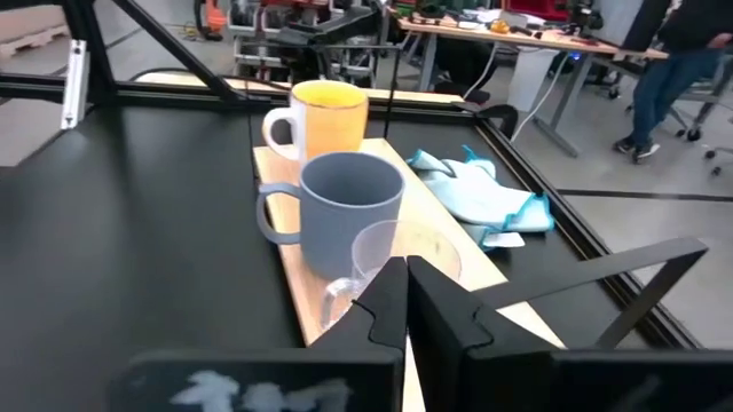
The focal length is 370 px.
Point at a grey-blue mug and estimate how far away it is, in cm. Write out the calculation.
Position in the image: (349, 192)
Endpoints: (294, 243), (368, 154)
Apparent size = √((368 - 294)² + (243 - 154)²) = 116 px
Actual size ≈ 10.2 cm
Distance = focal length × actual size / apparent size = 370 × 10.2 / 116 = 32.5 cm
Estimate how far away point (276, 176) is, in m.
0.451
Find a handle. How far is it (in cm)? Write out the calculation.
Position in the image: (283, 113)
Endpoints: (275, 108), (287, 158)
Apparent size = √((287 - 275)² + (158 - 108)²) = 51 px
Actual size ≈ 6.0 cm
Distance = focal length × actual size / apparent size = 370 × 6.0 / 51 = 43.5 cm
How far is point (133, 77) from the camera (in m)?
0.751
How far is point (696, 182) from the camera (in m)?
2.587
